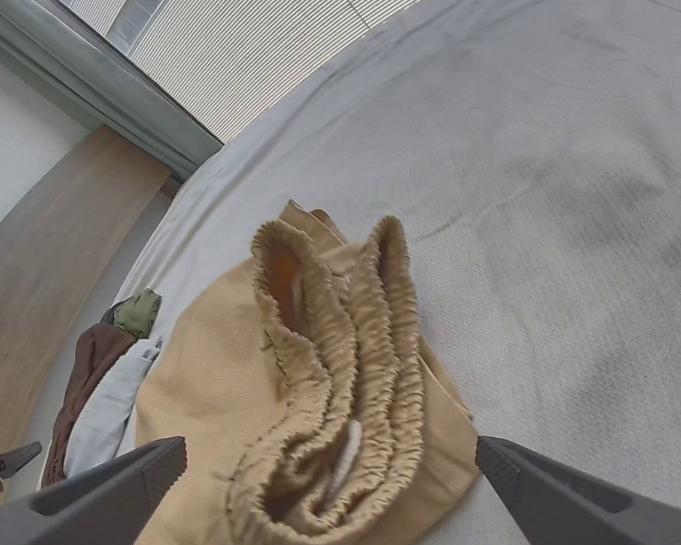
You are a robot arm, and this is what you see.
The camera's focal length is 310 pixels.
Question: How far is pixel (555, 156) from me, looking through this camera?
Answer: 149 mm

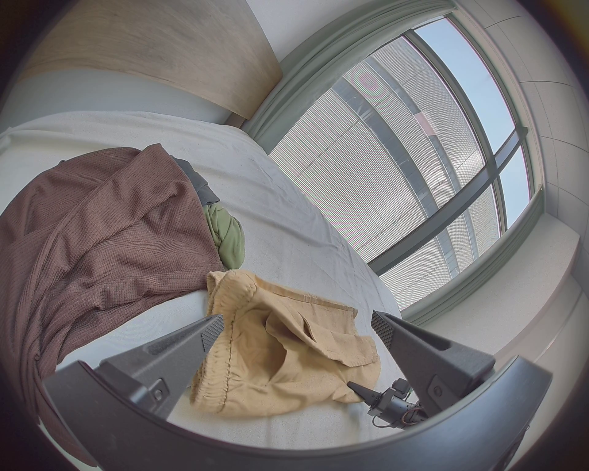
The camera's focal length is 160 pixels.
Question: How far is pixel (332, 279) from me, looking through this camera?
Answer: 542 mm

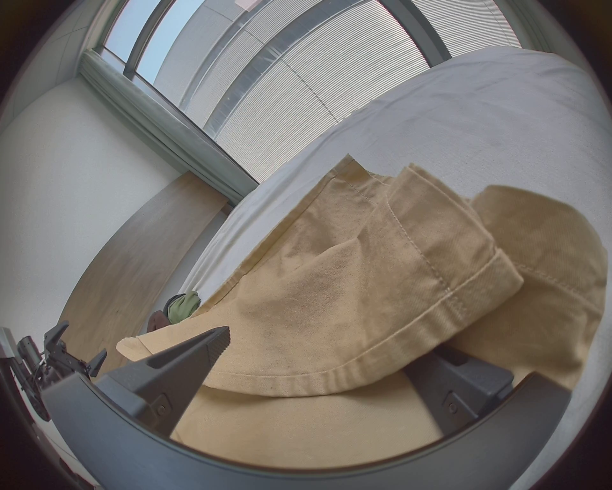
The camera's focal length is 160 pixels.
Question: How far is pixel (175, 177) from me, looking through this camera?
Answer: 984 mm

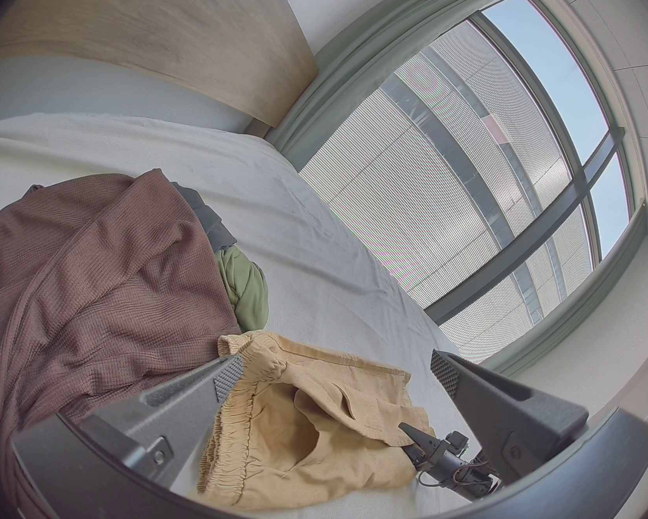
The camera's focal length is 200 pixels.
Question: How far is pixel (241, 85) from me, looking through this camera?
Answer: 544 mm

